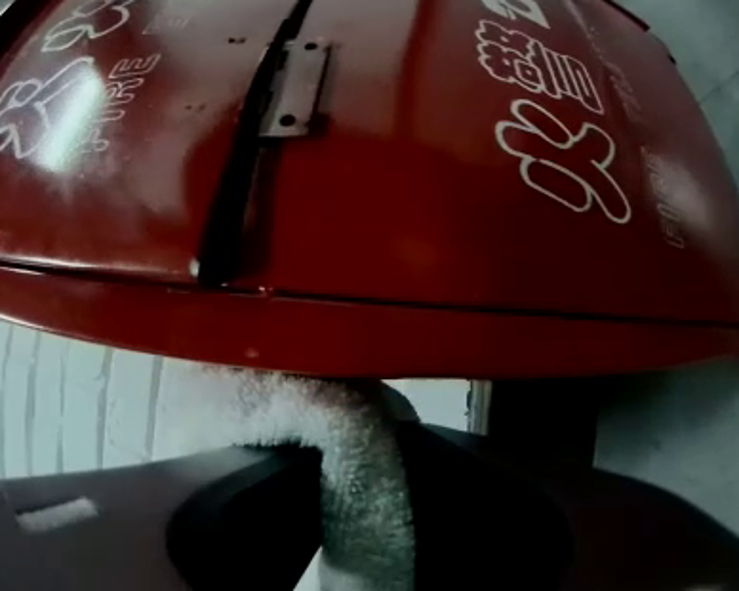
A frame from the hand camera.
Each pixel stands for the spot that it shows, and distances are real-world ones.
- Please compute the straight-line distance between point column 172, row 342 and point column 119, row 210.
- 4.8 centimeters
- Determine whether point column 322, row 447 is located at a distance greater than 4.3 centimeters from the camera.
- yes
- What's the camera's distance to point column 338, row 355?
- 8.0 centimeters
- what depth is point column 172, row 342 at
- 7.5 centimeters
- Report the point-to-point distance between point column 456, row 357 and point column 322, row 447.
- 4.9 centimeters
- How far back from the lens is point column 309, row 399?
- 8.7 centimeters
